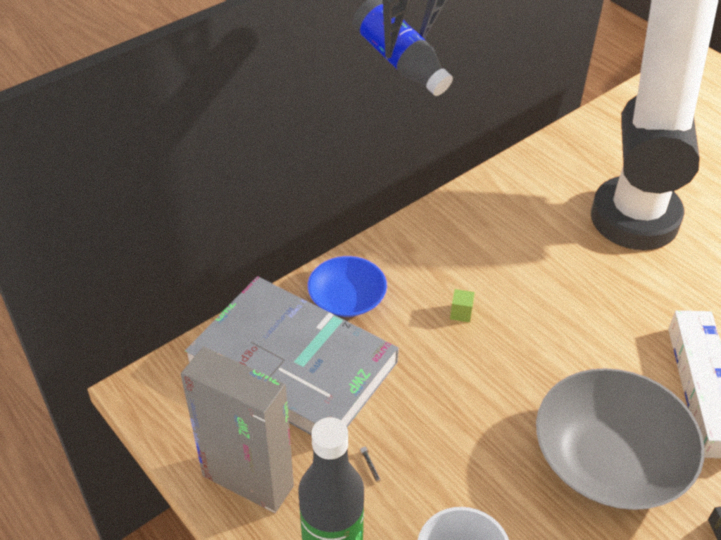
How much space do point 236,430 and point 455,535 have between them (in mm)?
236

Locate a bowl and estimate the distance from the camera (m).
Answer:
(619,439), 1.059 m

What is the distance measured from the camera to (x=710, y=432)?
1030 mm

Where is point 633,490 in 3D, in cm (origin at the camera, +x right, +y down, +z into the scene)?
(29.0, 23.5, 101.5)

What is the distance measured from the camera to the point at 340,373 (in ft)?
3.564

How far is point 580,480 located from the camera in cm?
101.9

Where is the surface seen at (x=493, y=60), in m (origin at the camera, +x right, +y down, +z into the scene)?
(0.226, -0.356, 1.615)

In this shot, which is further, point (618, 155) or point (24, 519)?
point (24, 519)

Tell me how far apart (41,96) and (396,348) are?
496 millimetres

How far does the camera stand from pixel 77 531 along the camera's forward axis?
1752 mm

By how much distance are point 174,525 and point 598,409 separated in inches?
38.17

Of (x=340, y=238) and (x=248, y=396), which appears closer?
(x=248, y=396)

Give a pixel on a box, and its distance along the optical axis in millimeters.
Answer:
(700, 372), 1084 millimeters

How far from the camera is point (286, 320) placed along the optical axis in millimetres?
1138

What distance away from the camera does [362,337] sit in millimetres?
1122

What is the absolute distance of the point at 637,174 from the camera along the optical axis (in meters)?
1.180

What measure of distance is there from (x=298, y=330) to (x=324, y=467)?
338 mm

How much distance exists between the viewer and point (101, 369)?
1425 mm

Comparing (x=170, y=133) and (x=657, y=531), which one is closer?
(x=657, y=531)
